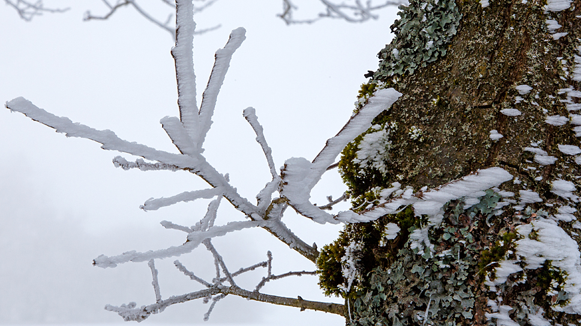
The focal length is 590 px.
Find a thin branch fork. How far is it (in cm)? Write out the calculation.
Location: (224, 289)
Opposite edges: (105, 307), (343, 305)
Apparent size = √((343 - 105)² + (307 - 305)²) = 238 px
Real size ≈ 20.0 cm
Depth = focal length · real size / apparent size = 590 · 20.0 / 238 = 49.6 cm
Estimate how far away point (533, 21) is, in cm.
40.4
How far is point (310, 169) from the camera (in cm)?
32.6
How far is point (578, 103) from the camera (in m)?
0.391
